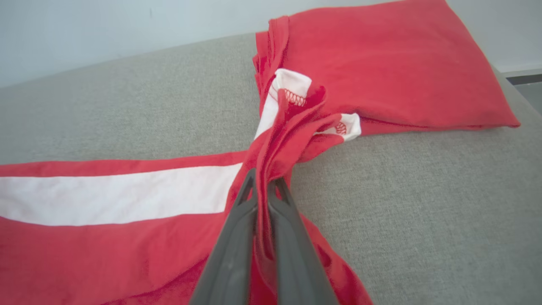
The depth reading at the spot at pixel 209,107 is 21.7 cm.
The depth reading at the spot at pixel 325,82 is 17.2 cm.
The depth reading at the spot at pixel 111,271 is 14.4 cm.
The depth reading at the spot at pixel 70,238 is 16.0 cm.
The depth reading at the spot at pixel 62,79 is 30.0 cm.
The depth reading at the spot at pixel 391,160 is 16.8 cm.
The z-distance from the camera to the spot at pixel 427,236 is 14.1 cm.
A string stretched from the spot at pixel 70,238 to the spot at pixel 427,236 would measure 27.0 cm.
